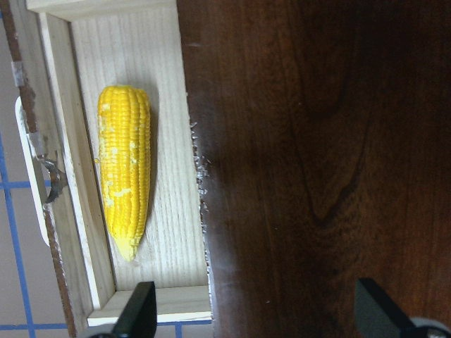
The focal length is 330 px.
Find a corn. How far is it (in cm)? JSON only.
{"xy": [124, 107], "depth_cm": 29.7}
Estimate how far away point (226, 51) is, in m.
0.248
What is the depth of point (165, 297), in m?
0.364
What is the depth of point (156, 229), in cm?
37.0
